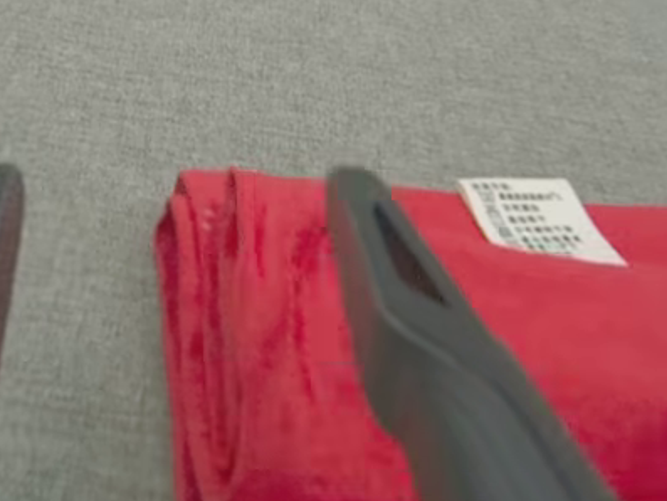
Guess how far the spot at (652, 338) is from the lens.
165 mm
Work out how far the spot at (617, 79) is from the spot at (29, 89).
169 mm
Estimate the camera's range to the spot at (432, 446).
79 mm
